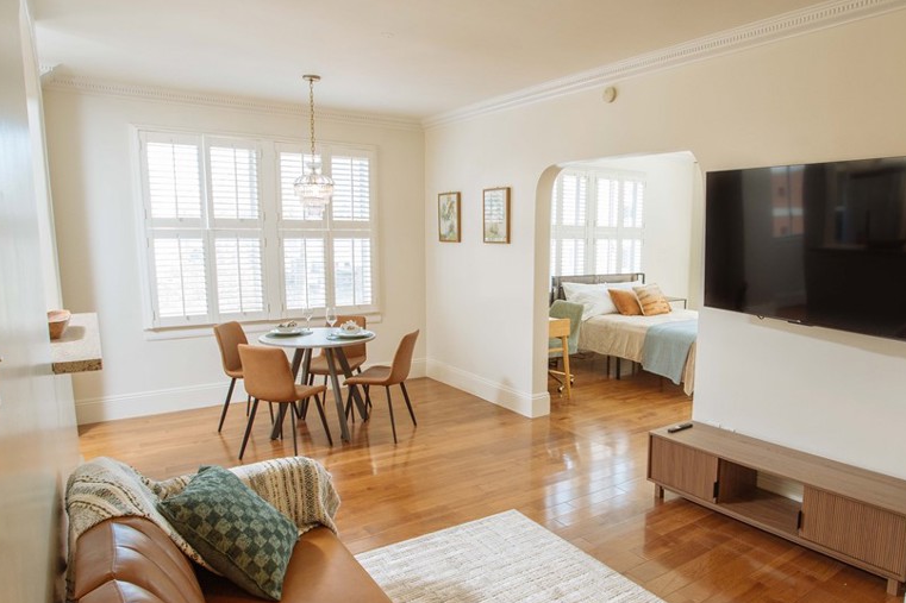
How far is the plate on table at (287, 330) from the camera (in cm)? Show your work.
Edge pixels: (268, 331), (312, 330)
Real span ≈ 34.6 cm
Apparent span = √((312 - 268)² + (331 - 330)²) = 44 px
Focal length ≈ 630 px
Distance = focal length · real span / apparent span = 630 · 34.6 / 44 = 495.4 cm
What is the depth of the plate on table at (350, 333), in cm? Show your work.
Edge pixels: (331, 332), (374, 334)
Real span ≈ 32.9 cm
Apparent span = √((374 - 331)² + (334 - 332)²) = 43 px
Distance = focal length · real span / apparent span = 630 · 32.9 / 43 = 482.0 cm
